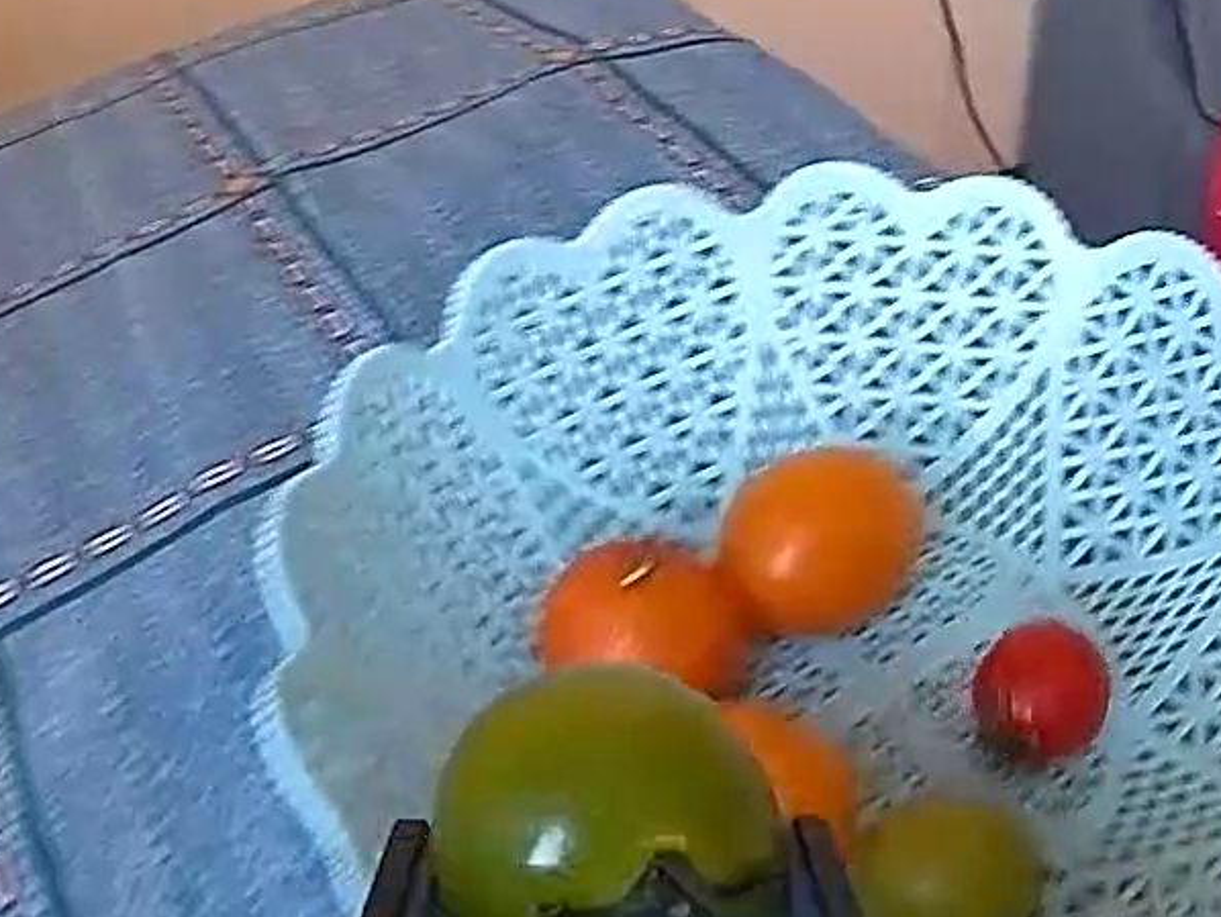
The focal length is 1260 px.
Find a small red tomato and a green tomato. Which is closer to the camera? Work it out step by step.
Small red tomato: pixel (1040, 687), depth ≈ 22.0 cm
Green tomato: pixel (603, 830), depth ≈ 10.4 cm
Depths: 10.4 < 22.0
Answer: green tomato
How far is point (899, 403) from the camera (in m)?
0.287
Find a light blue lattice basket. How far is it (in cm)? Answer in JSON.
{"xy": [1134, 391], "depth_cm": 26.5}
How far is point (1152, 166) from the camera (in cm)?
140.1
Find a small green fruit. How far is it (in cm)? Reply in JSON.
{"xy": [950, 871], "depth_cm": 19.2}
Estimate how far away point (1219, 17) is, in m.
1.217
